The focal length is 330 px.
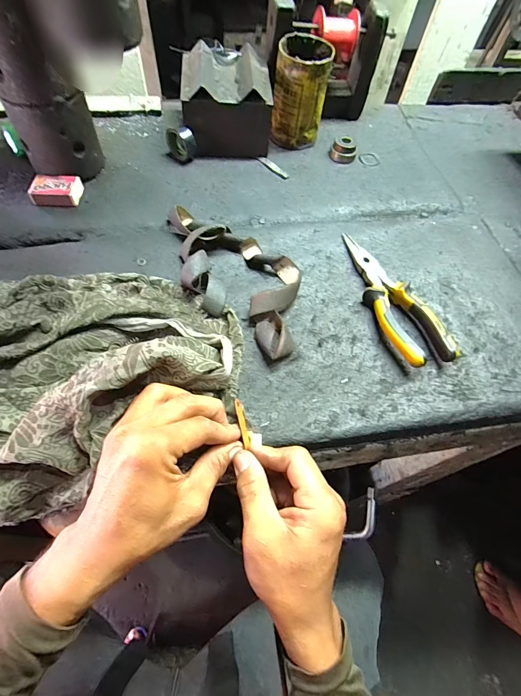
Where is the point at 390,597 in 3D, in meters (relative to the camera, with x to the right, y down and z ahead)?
(0.376, 0.719, 0.960)

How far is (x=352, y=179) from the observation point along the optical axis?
49.1cm

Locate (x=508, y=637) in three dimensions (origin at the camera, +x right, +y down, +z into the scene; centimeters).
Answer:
(66.7, 77.5, 89.3)

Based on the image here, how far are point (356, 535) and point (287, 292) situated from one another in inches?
16.86

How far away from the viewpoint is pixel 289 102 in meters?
0.467

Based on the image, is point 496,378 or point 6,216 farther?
point 6,216

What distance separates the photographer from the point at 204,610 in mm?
884

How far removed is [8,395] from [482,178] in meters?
0.693

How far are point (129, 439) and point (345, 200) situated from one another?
41.8 cm

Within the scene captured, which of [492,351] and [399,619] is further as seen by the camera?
[399,619]

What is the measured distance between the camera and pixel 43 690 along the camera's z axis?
0.411 meters

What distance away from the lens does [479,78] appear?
0.590 metres

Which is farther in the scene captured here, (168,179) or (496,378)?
(168,179)

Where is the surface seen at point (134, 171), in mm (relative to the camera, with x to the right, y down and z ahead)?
(-176, -247, 466)

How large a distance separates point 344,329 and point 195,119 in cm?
34.5

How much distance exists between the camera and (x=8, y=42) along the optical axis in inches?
12.40

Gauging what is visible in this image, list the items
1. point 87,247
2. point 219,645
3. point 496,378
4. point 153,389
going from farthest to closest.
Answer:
point 219,645
point 87,247
point 496,378
point 153,389

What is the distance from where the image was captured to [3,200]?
422 millimetres

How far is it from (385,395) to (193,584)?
2.935 ft

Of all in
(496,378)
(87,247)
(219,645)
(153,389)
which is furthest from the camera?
(219,645)

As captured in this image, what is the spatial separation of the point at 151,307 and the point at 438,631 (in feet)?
3.831

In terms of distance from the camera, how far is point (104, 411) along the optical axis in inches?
11.19

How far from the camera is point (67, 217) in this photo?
421 mm
